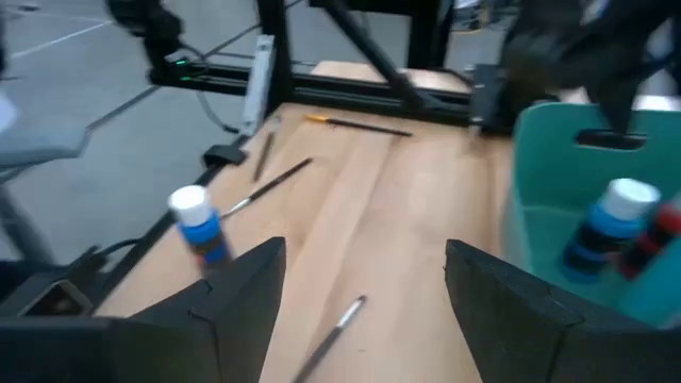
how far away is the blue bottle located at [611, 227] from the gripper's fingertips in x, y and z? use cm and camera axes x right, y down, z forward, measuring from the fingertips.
(20.1, 0.7, 15.5)
